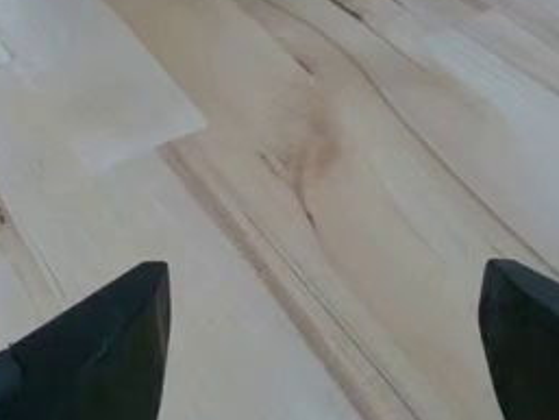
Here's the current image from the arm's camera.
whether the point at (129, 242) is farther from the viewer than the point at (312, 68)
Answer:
no
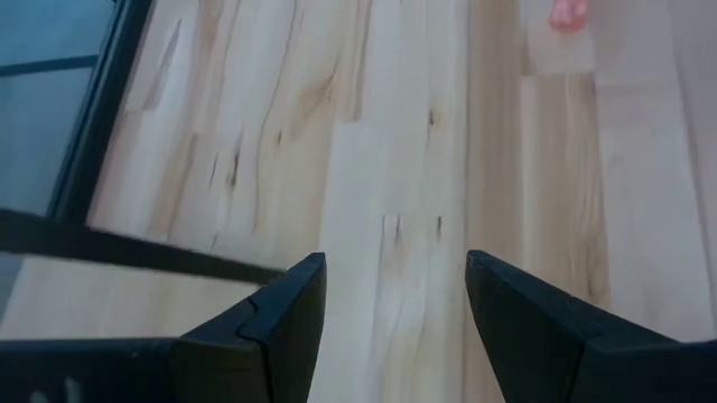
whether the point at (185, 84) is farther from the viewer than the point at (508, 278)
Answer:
yes
